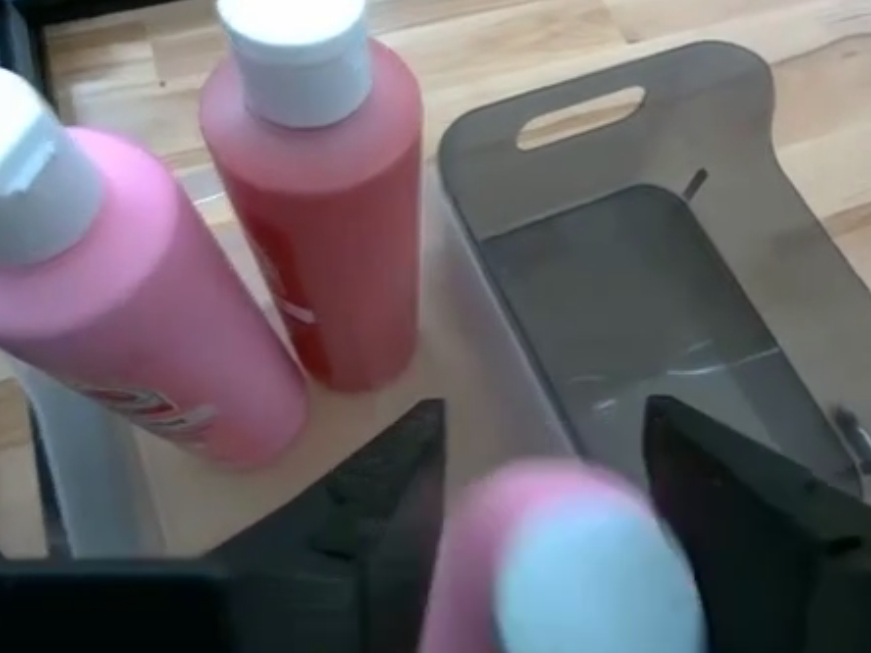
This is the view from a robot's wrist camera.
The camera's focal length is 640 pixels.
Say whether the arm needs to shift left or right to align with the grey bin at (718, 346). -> right
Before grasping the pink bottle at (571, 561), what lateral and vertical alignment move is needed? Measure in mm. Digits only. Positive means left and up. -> -1, -6
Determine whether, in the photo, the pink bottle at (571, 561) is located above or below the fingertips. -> Below.
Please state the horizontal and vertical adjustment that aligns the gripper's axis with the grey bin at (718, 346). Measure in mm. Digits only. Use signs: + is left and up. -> -92, -56
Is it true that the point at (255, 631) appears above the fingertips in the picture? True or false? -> False.
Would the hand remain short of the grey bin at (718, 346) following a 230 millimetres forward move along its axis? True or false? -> False.
